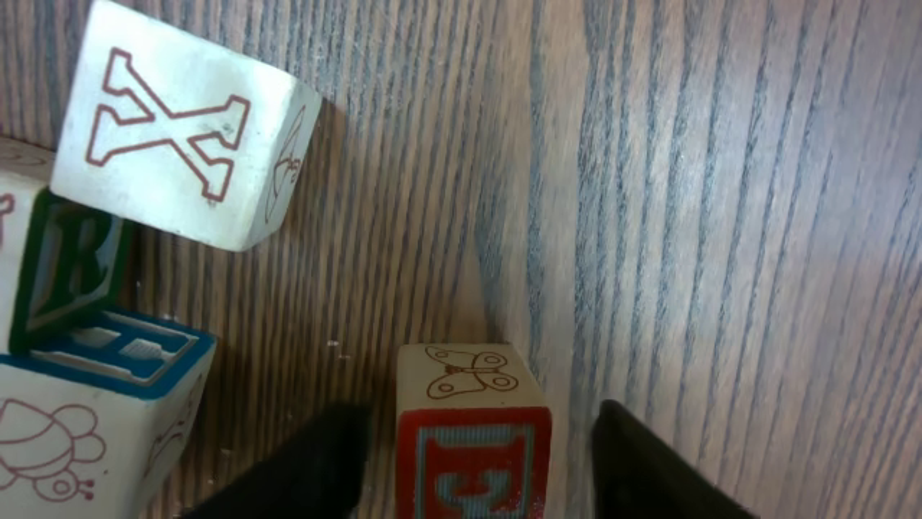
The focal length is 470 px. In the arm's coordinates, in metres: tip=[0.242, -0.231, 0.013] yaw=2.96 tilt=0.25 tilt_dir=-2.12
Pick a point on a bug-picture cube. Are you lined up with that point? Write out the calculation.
Bug-picture cube: at (471, 408)
Going straight down, the gripper lands at: (457, 425)
Offset right in the picture ≈ 0.002 m
Offset up in the picture ≈ 0.008 m
Picture right, in the arm's axes = (cos(yaw), sin(yaw)) = (cos(2.96), sin(2.96)) = (-0.984, 0.181)
Picture up, in the arm's axes = (-sin(yaw), cos(yaw)) = (-0.181, -0.984)
Move = offset right · picture right + offset up · picture up = 0.002 · (-0.984, 0.181) + 0.008 · (-0.181, -0.984) = (-0.003, -0.008) m
Target = tip + move = (0.242, -0.231) + (-0.003, -0.008) = (0.239, -0.239) m
Distance to move = √((-0.003)² + (-0.008)²) = 0.009 m
Lined up (within 0.02 m)? 0.009 < 0.02, so yes
